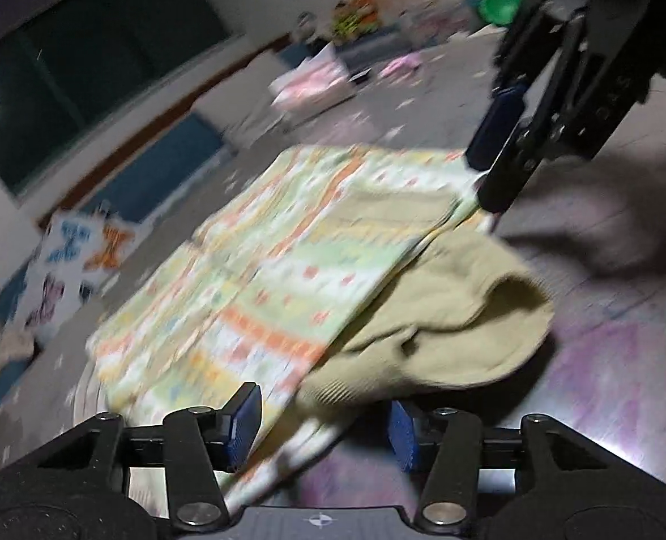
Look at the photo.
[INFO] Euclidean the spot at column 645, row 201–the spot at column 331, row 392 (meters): 0.186
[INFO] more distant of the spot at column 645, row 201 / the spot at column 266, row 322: spot at column 266, row 322
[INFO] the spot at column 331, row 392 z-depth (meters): 0.160
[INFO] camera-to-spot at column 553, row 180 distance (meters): 0.227
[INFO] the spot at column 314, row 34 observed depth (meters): 2.312
